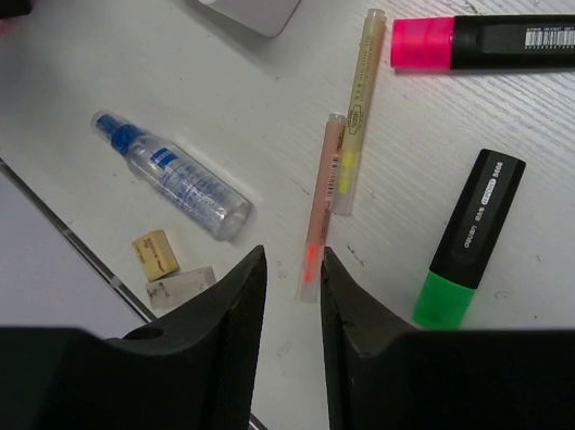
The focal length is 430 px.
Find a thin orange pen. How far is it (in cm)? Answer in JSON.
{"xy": [322, 210], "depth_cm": 26.3}
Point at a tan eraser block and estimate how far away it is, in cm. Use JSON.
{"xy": [152, 248], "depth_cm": 30.7}
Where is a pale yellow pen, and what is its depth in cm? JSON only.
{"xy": [374, 23], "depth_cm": 24.0}
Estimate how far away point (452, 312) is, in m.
0.235
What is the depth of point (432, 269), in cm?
23.9
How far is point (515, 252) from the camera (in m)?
0.232
